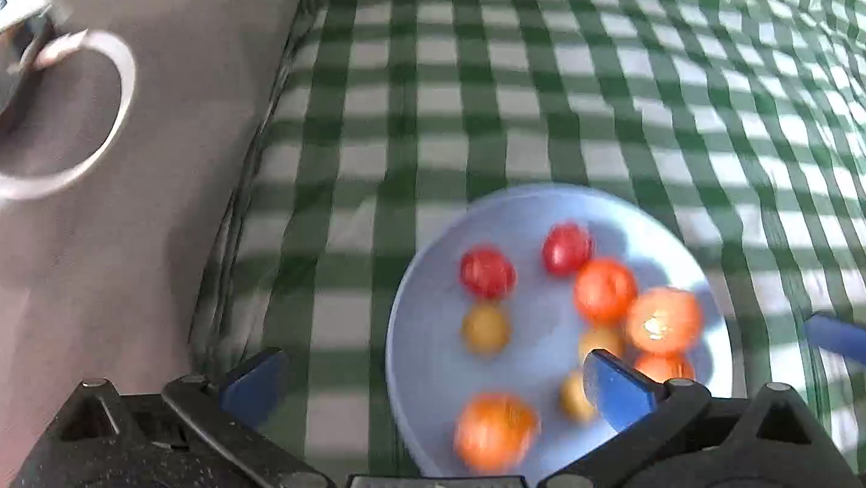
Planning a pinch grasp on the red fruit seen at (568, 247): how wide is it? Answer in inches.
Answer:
around 1.3 in
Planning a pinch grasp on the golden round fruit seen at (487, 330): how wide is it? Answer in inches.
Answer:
around 1.0 in
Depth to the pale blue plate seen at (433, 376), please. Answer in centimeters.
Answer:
around 21.8 cm
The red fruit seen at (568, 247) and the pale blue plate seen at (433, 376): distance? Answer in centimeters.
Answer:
around 10.2 cm
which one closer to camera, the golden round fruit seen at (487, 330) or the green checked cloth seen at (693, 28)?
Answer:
the golden round fruit
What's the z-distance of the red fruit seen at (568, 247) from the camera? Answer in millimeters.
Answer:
around 247 mm
